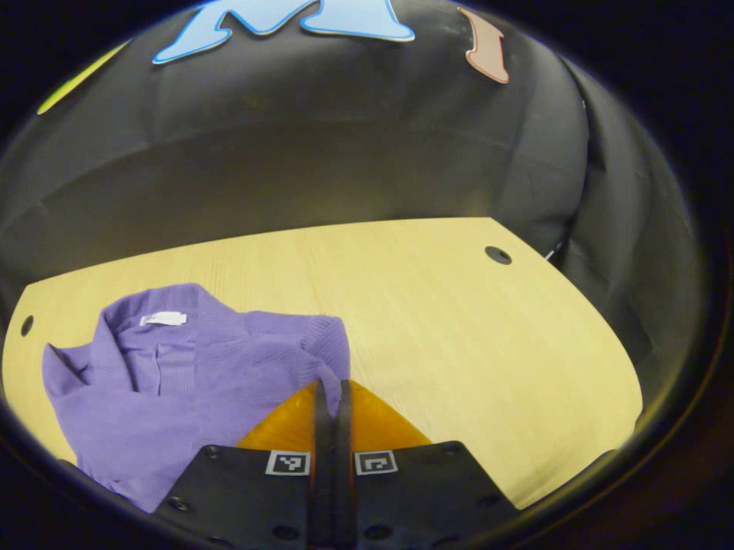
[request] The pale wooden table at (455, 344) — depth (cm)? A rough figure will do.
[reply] About 22 cm.
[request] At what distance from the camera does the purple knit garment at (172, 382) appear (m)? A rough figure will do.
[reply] 0.13 m from the camera.
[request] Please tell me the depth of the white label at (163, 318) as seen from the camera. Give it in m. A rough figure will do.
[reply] 0.17 m from the camera.
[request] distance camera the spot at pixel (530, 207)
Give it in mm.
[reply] Around 542 mm.
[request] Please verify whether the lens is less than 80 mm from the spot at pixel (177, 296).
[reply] no
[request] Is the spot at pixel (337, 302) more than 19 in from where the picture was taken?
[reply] no
